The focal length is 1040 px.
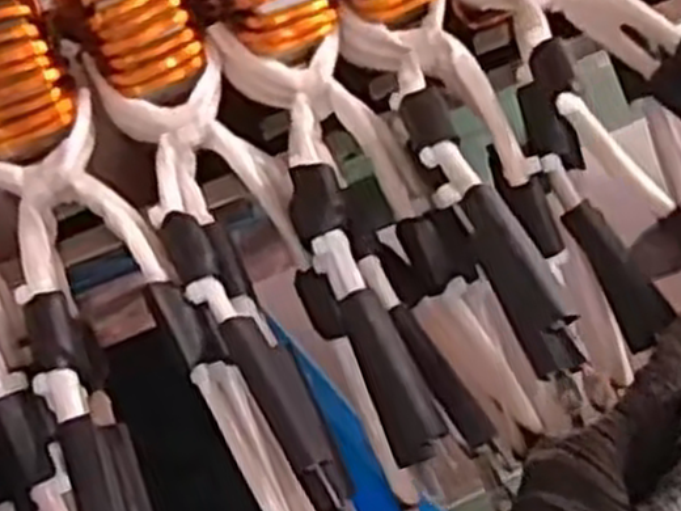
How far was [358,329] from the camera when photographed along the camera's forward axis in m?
0.366

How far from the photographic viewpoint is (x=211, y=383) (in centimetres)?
36.0

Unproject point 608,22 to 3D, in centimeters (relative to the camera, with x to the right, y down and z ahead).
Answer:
(10.9, -9.4, 42.2)

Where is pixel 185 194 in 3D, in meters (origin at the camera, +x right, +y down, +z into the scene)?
(-0.058, -0.023, 0.393)

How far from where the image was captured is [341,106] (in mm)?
409

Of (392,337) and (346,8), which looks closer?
(392,337)

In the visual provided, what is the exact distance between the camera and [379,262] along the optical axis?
40.1 cm

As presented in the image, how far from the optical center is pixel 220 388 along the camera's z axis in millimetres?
366

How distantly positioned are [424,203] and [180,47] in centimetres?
11.2

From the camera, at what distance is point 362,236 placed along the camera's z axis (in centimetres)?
40.3

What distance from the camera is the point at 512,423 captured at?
17.04 inches

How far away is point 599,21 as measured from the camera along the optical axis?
1.393 ft

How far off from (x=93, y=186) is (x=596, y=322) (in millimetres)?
209

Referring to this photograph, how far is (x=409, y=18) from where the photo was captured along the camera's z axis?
17.40 inches

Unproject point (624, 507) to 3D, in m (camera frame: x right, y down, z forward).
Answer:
(0.104, 0.093, 0.376)

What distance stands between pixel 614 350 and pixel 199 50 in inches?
8.23

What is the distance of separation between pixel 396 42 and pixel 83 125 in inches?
4.99

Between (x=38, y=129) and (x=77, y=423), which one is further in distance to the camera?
(x=38, y=129)

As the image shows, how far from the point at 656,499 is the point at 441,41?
0.196 metres

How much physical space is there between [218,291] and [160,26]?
0.351 feet
